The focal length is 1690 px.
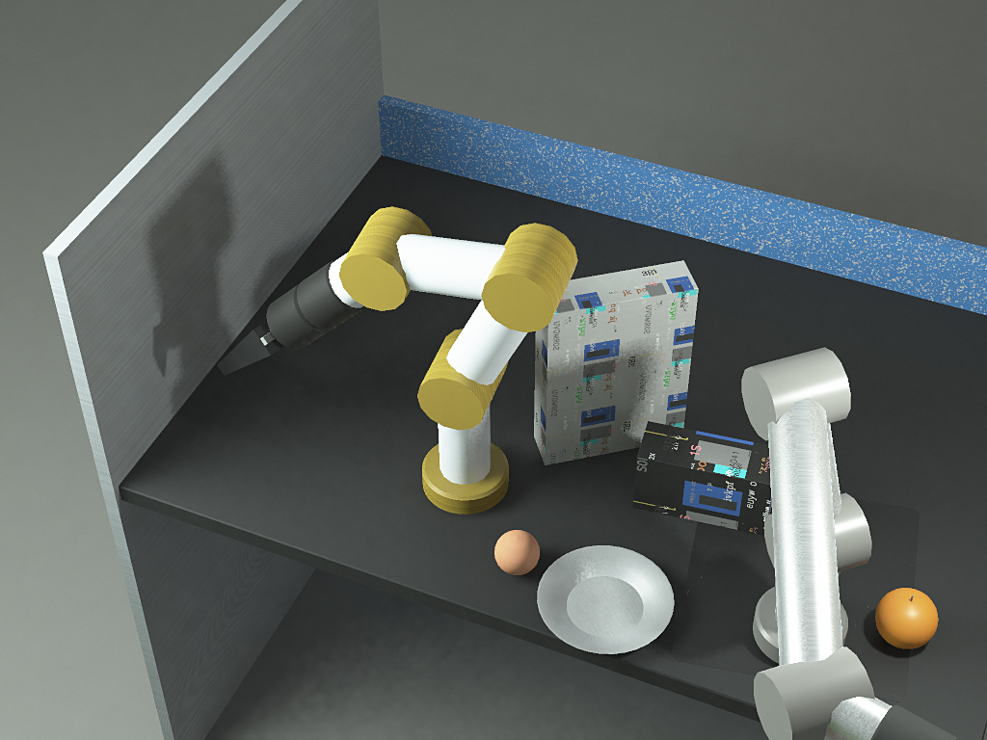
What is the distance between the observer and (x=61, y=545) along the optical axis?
3.04m

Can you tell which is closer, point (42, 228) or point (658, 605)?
point (658, 605)

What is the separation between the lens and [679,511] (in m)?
2.18

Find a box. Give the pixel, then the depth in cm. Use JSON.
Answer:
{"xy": [614, 361], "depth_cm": 215.6}

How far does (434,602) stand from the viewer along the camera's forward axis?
2.12 metres

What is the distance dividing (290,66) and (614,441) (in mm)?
693

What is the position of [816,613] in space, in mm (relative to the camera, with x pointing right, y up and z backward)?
(326, -246, -1704)

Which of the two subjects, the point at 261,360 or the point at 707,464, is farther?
the point at 261,360

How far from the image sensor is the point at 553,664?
2.85 meters

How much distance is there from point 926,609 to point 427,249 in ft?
2.40

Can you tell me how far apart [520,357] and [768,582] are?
511 mm

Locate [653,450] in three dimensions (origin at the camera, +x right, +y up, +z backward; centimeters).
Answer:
(20.4, -10.2, -214.5)

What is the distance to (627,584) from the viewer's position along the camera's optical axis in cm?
211.0

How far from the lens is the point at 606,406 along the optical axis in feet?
7.25

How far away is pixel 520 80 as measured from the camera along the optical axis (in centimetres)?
408.4

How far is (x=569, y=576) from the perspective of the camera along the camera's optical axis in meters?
2.11

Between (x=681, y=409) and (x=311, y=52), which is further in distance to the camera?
(x=311, y=52)

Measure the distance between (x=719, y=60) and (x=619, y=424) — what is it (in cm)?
211.1

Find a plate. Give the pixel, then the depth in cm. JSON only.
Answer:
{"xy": [605, 599], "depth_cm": 209.3}
